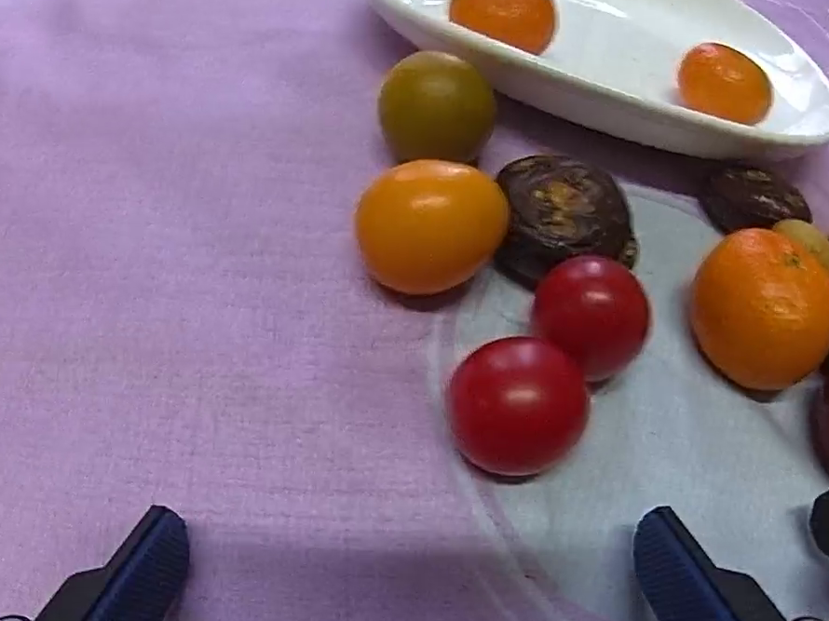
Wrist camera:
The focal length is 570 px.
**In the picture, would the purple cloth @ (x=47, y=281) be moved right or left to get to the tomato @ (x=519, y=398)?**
Right.

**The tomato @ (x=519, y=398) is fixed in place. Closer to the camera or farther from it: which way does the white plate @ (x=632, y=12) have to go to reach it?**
Closer.

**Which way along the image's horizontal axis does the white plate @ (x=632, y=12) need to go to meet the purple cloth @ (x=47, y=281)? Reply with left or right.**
Left.

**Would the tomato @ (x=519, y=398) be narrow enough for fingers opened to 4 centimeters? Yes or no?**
Yes.

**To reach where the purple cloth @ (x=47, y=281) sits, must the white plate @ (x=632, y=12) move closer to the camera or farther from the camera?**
Closer.

